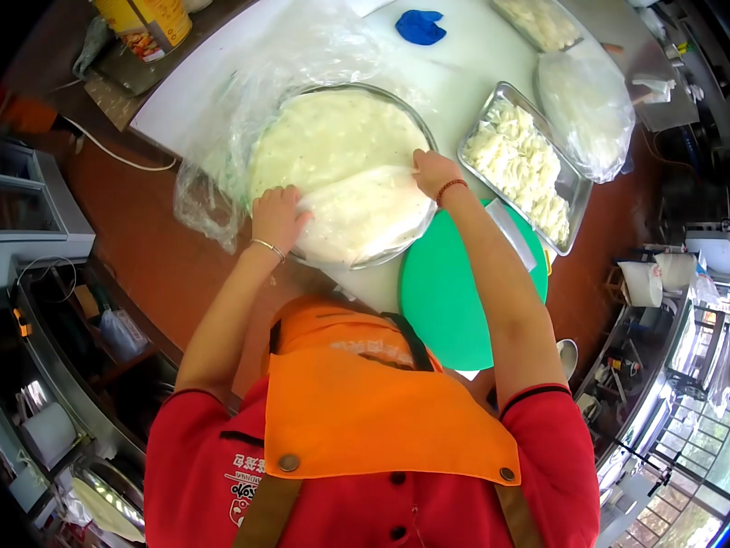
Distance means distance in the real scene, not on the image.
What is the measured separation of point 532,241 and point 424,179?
0.350 m

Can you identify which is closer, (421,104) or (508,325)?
(508,325)

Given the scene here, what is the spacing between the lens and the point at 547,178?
24.83 inches

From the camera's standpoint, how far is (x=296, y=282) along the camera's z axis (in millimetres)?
1428

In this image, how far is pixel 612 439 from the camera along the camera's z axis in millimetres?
952

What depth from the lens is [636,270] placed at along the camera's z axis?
1.480 meters

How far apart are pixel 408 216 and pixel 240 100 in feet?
1.346

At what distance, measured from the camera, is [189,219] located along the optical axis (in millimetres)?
449

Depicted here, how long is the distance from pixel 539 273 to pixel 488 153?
33.1 centimetres

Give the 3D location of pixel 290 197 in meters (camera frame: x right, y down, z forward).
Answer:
(-0.128, -0.130, 0.453)

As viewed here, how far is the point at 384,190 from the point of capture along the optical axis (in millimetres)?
543

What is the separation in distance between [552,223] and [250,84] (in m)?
0.793

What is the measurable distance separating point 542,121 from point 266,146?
0.777 m

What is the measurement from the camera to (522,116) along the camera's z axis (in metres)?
0.611

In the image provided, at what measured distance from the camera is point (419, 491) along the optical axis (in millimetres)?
159

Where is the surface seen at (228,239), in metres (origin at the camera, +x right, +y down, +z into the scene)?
(-0.267, -0.068, 0.499)

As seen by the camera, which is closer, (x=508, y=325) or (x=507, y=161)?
(x=508, y=325)

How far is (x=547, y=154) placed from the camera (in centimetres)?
63.1

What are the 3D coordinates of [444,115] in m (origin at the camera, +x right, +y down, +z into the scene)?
(0.188, -0.387, 0.587)

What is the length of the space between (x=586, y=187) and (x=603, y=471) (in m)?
1.502
